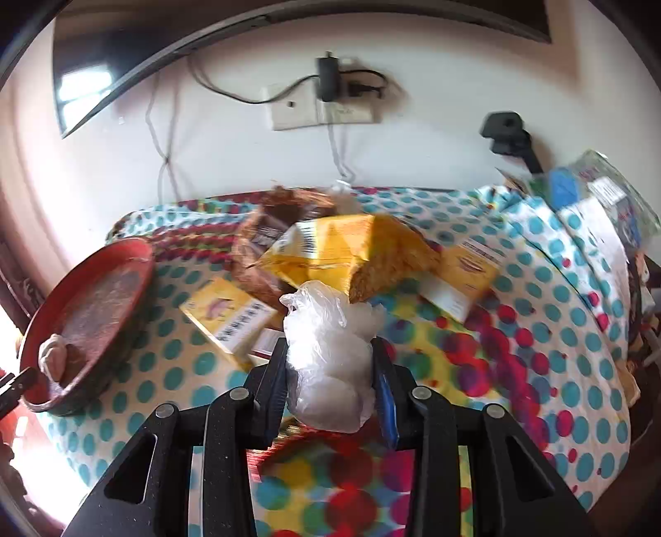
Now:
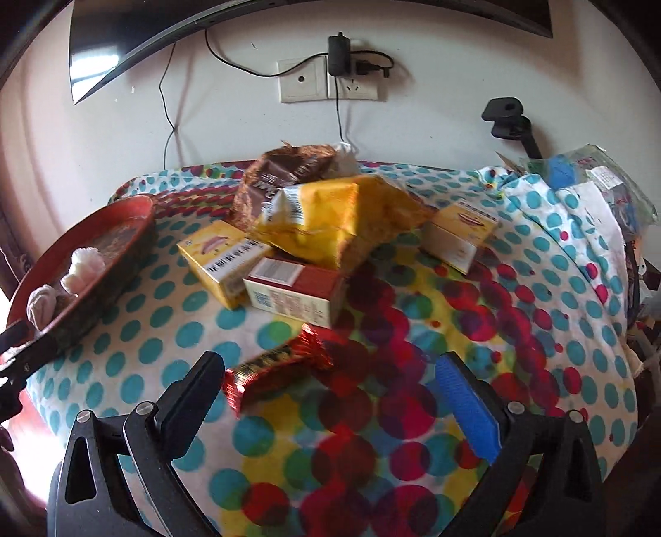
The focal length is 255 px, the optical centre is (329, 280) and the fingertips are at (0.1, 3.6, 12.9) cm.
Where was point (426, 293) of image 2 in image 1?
[426, 351]
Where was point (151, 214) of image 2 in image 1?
[151, 259]
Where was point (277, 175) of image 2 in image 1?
[277, 228]
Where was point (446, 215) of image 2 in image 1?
[449, 260]
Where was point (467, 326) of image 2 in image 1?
[464, 382]
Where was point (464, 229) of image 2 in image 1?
[466, 278]
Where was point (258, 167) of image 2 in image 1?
[256, 221]
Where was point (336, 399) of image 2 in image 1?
[343, 461]
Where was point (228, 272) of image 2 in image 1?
[237, 342]
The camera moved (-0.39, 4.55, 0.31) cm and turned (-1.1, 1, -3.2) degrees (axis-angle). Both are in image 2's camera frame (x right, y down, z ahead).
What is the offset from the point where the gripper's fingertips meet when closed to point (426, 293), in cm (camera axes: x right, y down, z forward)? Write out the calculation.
Same point in image 1: (426, 351)
Lens distortion: too large to triangulate
Depth by eye ≈ 18.3 cm
Right of the camera ≈ 7.3 cm
Down from the camera ≈ 1.0 cm
Offset = (right, down, depth) − fingertips = (7.3, 1.0, 18.3) − (0.1, 3.6, 12.9) = (7.2, -2.6, 5.4) cm
If I closed now, would that point be between the fingertips? no
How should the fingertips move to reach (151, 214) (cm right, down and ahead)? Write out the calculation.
Same point in image 1: (151, 259)
Lens distortion: too large to triangulate
Depth by eye ≈ 24.0 cm
Right of the camera ≈ -21.1 cm
Down from the camera ≈ -7.9 cm
Offset = (right, down, depth) − fingertips = (-21.1, -7.9, 24.0) − (0.1, 3.6, 12.9) = (-21.2, -11.5, 11.1) cm
If I closed now, would that point be between the fingertips? no
